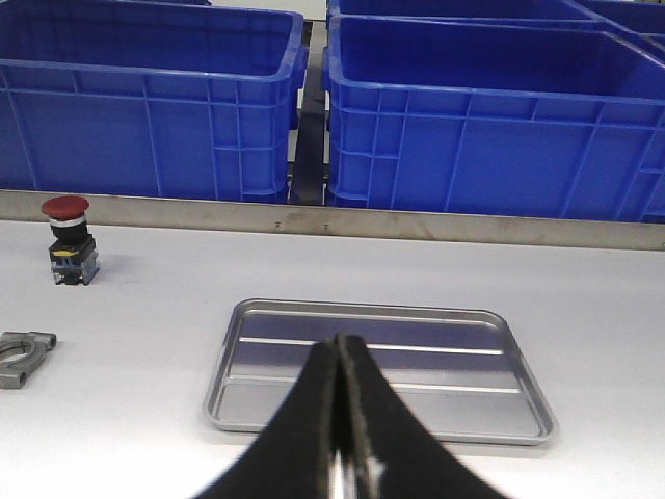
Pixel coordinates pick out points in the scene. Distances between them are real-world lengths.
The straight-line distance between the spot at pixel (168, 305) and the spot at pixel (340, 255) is 178 millimeters.
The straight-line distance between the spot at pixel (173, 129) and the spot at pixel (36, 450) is 311 millimeters.
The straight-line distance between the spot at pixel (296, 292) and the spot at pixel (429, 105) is 217 millimeters.
